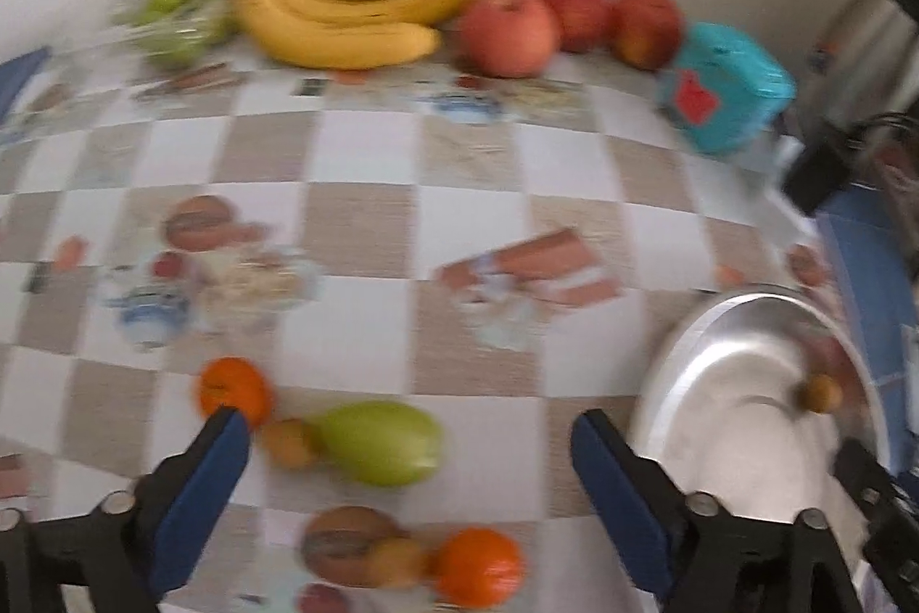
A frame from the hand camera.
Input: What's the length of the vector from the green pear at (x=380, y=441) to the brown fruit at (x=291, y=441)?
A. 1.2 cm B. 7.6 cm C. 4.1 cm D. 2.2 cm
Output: C
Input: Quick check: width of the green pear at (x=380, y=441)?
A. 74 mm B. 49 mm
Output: B
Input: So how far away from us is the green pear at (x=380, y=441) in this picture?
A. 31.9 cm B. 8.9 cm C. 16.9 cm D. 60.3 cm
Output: C
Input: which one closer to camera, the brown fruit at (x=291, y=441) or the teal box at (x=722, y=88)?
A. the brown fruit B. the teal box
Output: A
